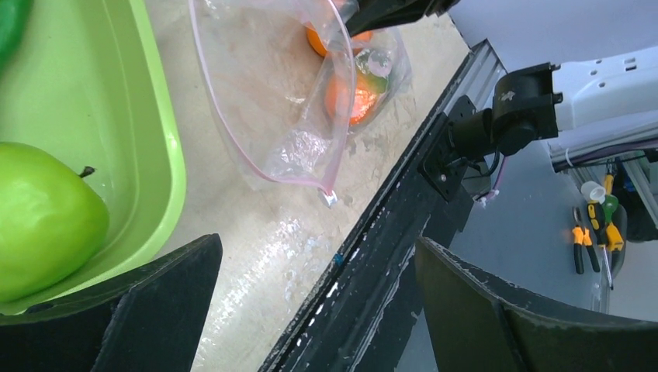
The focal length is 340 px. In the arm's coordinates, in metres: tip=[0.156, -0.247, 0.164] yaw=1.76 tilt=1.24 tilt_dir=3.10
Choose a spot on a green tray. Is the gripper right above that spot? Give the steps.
Green tray: pixel (85, 102)
Spot straight below the gripper: (215, 269)
Offset right in the image ≈ -0.109 m
Offset up in the image ≈ 0.111 m
Image right, in the arm's axes = (cos(yaw), sin(yaw)) = (cos(1.76), sin(1.76)) = (-0.188, 0.982)
Image up, in the arm's axes = (-sin(yaw), cos(yaw)) = (-0.982, -0.188)
Move = offset right * image right + offset up * image up = -0.109 * (-0.188, 0.982) + 0.111 * (-0.982, -0.188) = (-0.089, -0.128) m
Target = tip + move = (0.156, -0.247) + (-0.089, -0.128) = (0.067, -0.375) m
Length of the move = sqrt((-0.089)^2 + (-0.128)^2) = 0.156 m
Lined up (within 0.02 m)? 0.156 >= 0.02, so no
